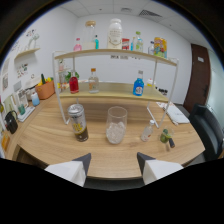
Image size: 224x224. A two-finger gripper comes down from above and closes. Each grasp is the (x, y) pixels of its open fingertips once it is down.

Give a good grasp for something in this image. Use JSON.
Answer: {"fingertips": [[104, 118], [129, 120]]}

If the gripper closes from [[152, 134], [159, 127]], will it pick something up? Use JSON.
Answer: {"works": false, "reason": "misses"}

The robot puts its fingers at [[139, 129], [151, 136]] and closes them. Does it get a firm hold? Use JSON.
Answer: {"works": false, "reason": "misses"}

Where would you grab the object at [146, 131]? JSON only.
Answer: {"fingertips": [[144, 124], [154, 131]]}

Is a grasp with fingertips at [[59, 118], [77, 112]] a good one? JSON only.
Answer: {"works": false, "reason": "finger_hits_object"}

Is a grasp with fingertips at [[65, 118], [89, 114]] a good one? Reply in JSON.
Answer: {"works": true}

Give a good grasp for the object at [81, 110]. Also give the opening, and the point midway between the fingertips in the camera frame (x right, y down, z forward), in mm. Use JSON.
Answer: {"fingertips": [[66, 117], [86, 113]], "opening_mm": 74, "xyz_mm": [-120, 10, 281]}

